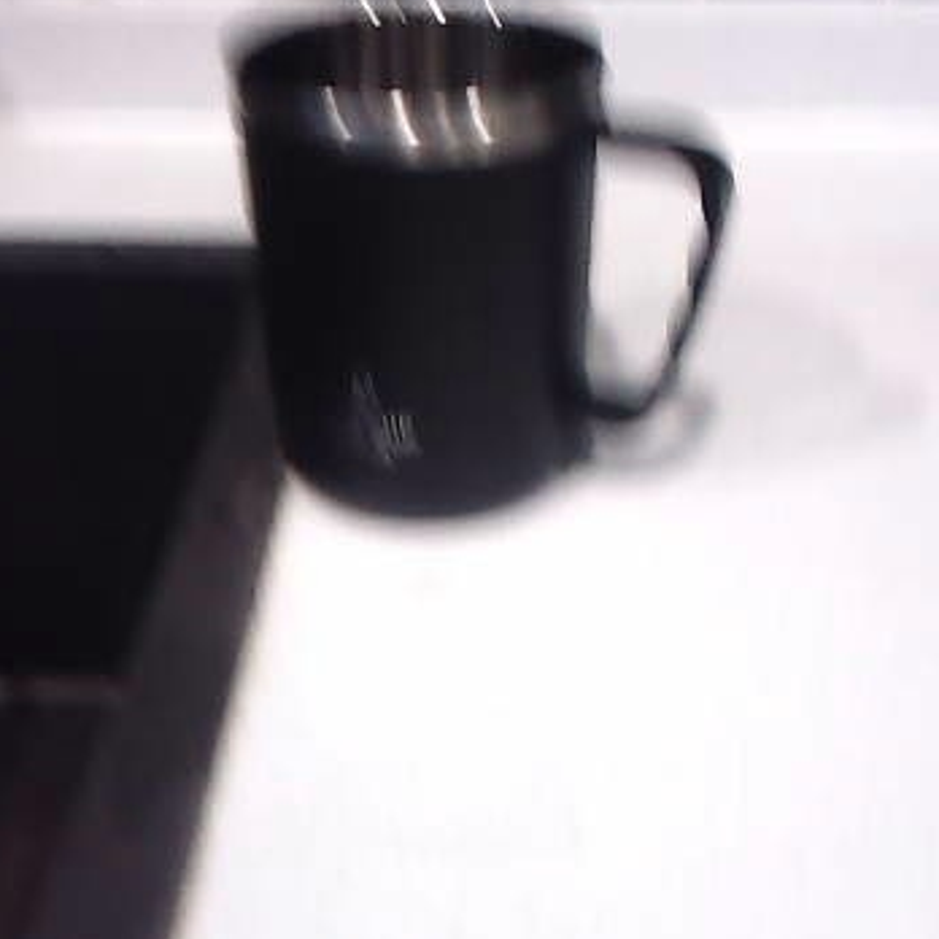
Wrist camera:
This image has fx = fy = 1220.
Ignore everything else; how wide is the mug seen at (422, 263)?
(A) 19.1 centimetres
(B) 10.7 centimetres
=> B
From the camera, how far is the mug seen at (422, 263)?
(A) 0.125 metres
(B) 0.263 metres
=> B
